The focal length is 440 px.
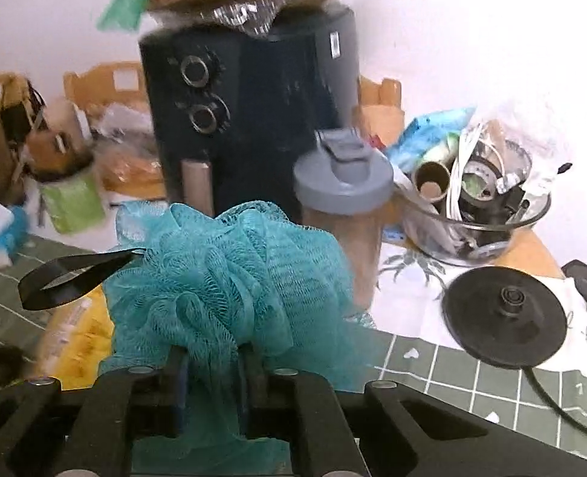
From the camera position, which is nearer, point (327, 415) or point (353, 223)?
point (327, 415)

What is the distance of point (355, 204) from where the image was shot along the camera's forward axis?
0.38 metres

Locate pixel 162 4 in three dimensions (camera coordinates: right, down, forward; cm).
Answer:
(-11.6, -22.5, 37.9)

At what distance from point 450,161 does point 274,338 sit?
16.15 inches

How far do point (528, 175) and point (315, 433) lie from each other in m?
0.51

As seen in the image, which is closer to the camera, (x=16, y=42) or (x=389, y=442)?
(x=389, y=442)

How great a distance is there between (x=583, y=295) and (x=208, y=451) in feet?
1.75

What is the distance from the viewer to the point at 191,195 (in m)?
0.49

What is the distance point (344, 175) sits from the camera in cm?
37.0

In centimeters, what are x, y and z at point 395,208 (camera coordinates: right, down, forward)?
(13.0, -3.8, 56.7)

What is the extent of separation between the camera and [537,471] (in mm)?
58

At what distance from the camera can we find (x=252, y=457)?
0.421 feet

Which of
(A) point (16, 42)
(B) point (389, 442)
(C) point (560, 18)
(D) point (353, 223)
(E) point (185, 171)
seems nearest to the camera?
(B) point (389, 442)

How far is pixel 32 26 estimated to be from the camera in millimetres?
1002

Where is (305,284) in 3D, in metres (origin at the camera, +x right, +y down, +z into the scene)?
(0.004, 0.014, 0.141)

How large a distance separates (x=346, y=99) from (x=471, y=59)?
295mm

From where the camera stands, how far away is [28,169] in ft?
2.50

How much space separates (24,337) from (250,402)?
1.612 feet

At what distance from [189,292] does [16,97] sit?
1.27 m

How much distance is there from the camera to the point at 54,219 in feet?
2.02

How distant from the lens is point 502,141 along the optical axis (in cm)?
55.6

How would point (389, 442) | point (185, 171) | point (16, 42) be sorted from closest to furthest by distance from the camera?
point (389, 442)
point (185, 171)
point (16, 42)

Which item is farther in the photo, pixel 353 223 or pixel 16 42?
pixel 16 42
